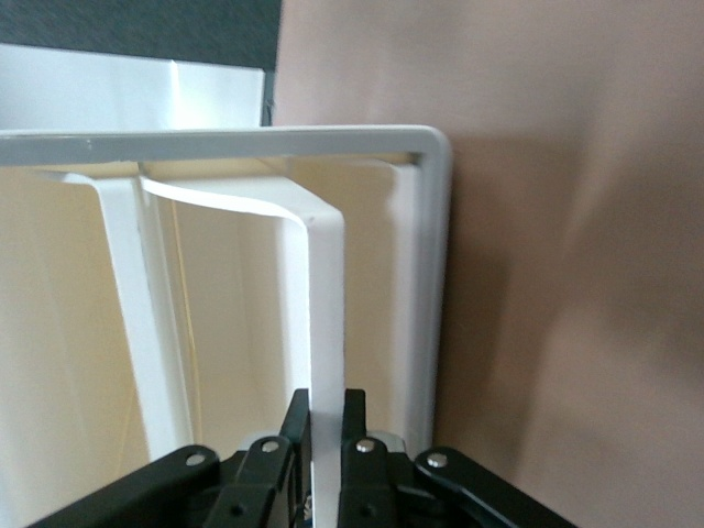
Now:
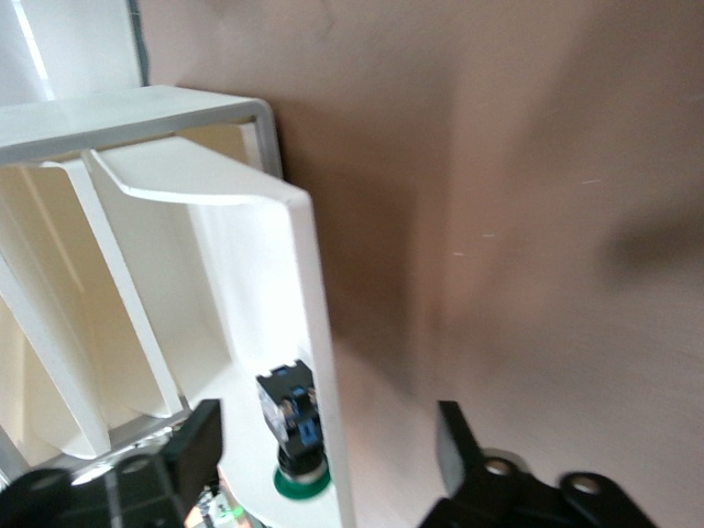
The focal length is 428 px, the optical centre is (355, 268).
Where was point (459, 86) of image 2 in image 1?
out of view
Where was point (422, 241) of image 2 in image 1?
out of view
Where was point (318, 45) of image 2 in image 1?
[606, 18]
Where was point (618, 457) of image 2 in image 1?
out of view
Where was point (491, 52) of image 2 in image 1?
out of view
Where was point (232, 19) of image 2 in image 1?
[405, 30]
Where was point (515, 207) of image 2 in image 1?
out of view
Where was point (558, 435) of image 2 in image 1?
out of view
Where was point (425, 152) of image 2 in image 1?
out of view
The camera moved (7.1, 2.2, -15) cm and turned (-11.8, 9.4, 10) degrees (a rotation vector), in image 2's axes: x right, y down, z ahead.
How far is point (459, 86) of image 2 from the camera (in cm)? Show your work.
Same point in image 1: out of view, so can't triangulate
Estimated depth ≈ 20.1 cm
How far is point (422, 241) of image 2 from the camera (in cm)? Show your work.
Same point in image 1: out of view, so can't triangulate
Estimated depth ≈ 26.0 cm
